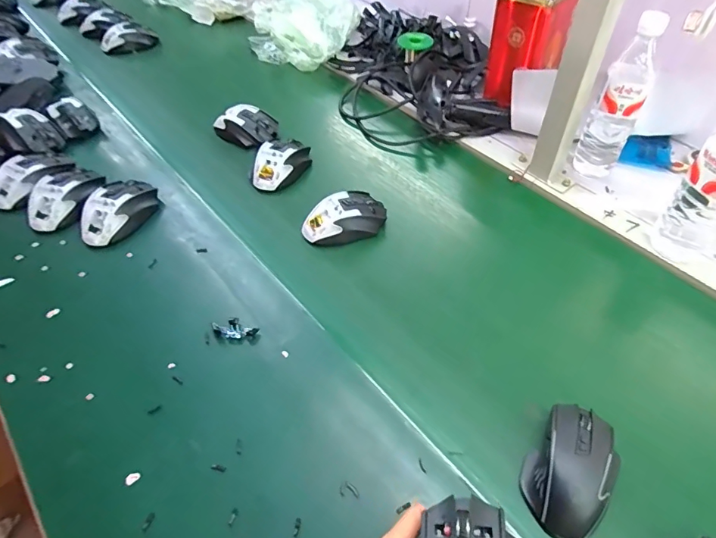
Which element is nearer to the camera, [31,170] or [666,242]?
[666,242]

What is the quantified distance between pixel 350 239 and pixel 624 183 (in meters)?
0.435

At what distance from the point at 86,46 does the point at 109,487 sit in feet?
3.324

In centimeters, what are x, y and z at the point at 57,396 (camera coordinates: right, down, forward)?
(-30.4, 13.0, 48.3)

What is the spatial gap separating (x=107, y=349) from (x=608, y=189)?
0.709 m

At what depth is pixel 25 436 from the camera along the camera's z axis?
453mm

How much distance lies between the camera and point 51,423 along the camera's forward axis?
46.1 centimetres

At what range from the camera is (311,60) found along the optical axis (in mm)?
918

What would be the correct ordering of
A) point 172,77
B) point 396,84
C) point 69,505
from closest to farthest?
point 69,505, point 396,84, point 172,77

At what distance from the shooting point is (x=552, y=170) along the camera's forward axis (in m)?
0.663

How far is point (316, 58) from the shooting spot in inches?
35.90

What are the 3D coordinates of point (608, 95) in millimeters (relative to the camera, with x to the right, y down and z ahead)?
(347, -238, 596)

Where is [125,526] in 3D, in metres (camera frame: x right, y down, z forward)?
(-0.196, 0.219, 0.397)

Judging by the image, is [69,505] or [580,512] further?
[69,505]

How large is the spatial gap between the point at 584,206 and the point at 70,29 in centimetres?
122.1

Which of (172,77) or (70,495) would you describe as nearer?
(70,495)

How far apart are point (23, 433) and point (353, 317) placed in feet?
1.215

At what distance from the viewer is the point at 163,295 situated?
0.559 m

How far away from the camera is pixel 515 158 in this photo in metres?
0.719

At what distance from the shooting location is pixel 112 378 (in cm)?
49.0

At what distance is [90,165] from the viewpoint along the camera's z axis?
71.9cm

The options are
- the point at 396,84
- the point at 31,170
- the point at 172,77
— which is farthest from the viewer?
the point at 172,77

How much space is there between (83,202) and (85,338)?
0.671ft
